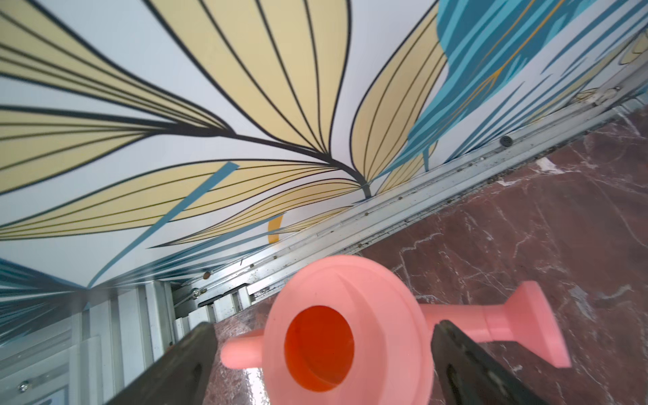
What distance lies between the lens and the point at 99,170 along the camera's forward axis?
0.363ft

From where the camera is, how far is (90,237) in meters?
0.149

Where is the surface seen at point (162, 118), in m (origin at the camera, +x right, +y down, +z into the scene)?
(-0.073, -0.035, 0.103)

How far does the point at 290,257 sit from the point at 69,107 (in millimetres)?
252

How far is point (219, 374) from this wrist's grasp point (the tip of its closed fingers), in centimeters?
19.8

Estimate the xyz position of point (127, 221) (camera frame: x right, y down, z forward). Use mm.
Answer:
(-131, 12, 151)

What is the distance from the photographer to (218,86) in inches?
3.98

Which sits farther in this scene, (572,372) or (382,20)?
(572,372)

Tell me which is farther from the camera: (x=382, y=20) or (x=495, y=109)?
(x=495, y=109)

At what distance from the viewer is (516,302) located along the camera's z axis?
0.437 feet

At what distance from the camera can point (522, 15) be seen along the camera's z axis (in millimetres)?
146

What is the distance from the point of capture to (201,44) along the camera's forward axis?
8.5cm

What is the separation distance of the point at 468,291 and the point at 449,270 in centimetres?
2.7

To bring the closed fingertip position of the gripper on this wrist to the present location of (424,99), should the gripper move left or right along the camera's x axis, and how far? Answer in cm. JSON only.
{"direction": "right", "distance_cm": 8.0}

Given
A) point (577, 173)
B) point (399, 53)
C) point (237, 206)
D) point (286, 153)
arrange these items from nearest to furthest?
point (399, 53) < point (286, 153) < point (237, 206) < point (577, 173)

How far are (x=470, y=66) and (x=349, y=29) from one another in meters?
0.119

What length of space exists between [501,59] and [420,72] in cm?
8.5

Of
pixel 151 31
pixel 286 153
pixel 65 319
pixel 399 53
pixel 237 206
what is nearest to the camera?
pixel 151 31

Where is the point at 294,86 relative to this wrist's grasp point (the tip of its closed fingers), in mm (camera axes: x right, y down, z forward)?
(-15, -106, 22)

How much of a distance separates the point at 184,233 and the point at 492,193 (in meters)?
0.343

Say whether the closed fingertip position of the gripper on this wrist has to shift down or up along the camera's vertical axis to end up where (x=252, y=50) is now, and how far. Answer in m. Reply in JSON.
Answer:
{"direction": "up", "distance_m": 0.109}

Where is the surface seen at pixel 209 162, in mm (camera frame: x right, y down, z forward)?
(-69, -22, 138)

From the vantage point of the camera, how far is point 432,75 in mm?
157

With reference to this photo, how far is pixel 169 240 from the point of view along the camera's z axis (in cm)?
19.4

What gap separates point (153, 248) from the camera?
0.194 metres

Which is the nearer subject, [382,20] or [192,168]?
[382,20]

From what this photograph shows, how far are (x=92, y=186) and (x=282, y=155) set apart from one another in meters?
0.103
